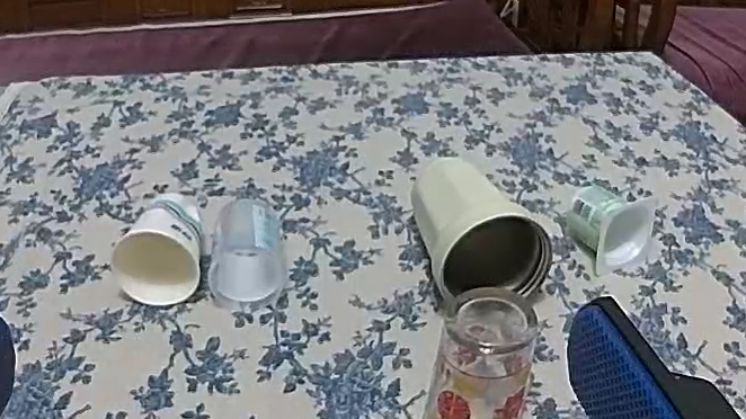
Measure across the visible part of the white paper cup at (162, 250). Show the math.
True size: about 7.0 cm
Edge pixels: (113, 250), (201, 250)
Size in the image = 201 - 113 = 88 px
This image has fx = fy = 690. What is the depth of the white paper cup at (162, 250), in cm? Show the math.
Distance = focal length * true size / size in the image = 690 * 7.0 / 88 = 54.9 cm
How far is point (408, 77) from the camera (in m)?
0.932
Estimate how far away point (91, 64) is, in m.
1.353
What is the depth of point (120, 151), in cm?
77.7
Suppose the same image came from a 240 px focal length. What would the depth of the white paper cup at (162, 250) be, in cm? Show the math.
Distance = focal length * true size / size in the image = 240 * 7.0 / 88 = 19.1 cm
